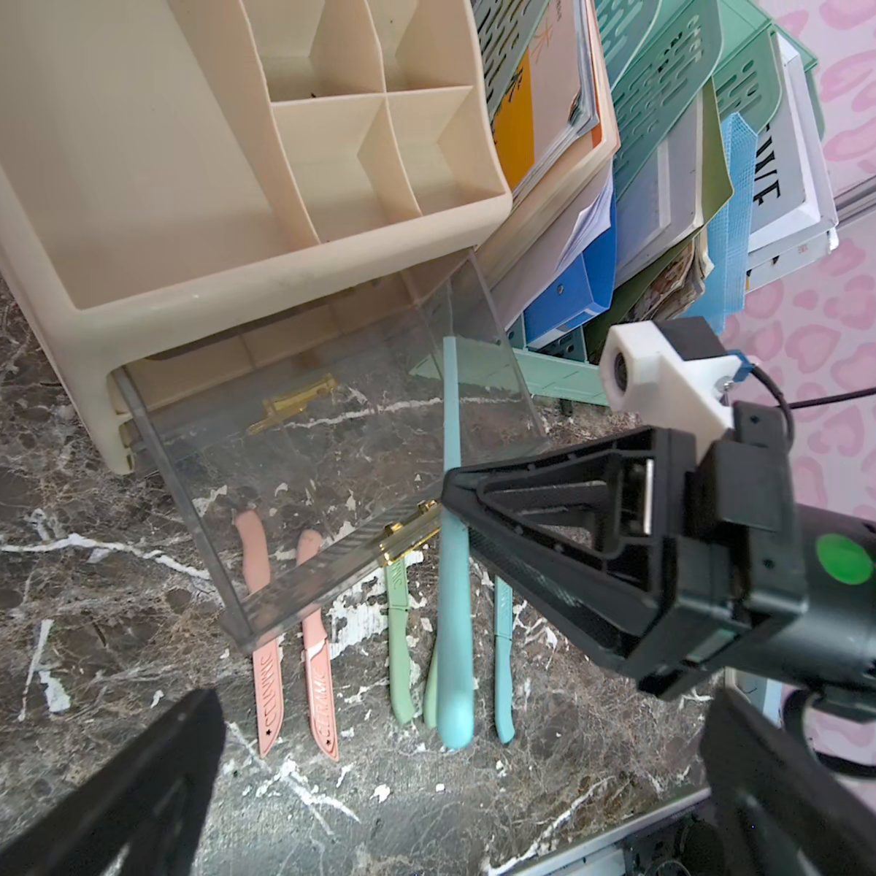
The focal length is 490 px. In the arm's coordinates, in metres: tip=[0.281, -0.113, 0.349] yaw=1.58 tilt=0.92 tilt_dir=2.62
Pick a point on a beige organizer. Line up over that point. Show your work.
Beige organizer: pixel (207, 159)
Spot straight below the gripper: (210, 622)
Error right in the picture ~ -0.054 m
Error up in the picture ~ 0.179 m
Picture right, in the arm's axes = (cos(yaw), sin(yaw)) = (cos(1.58), sin(1.58)) = (-0.009, 1.000)
Picture up, in the arm's axes = (-sin(yaw), cos(yaw)) = (-1.000, -0.009)
Move = error right * picture right + error up * picture up = -0.054 * (-0.009, 1.000) + 0.179 * (-1.000, -0.009) = (-0.179, -0.056) m
Target = tip + move = (0.281, -0.113) + (-0.179, -0.056) = (0.102, -0.169) m
Length of the move = sqrt((-0.179)**2 + (-0.056)**2) = 0.188 m
Lined up to begin with (within 0.02 m)? 0.188 >= 0.02, so no
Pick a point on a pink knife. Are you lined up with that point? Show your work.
Pink knife: pixel (270, 704)
Spot straight below the gripper: (210, 622)
Error right in the picture ~ 0.048 m
Error up in the picture ~ -0.055 m
Picture right, in the arm's axes = (cos(yaw), sin(yaw)) = (cos(1.58), sin(1.58)) = (-0.009, 1.000)
Picture up, in the arm's axes = (-sin(yaw), cos(yaw)) = (-1.000, -0.009)
Move = error right * picture right + error up * picture up = 0.048 * (-0.009, 1.000) + (-0.055) * (-1.000, -0.009) = (0.055, 0.048) m
Target = tip + move = (0.281, -0.113) + (0.055, 0.048) = (0.336, -0.065) m
Length of the move = sqrt(0.055**2 + 0.048**2) = 0.073 m
Lined up (within 0.02 m)? 0.073 >= 0.02, so no
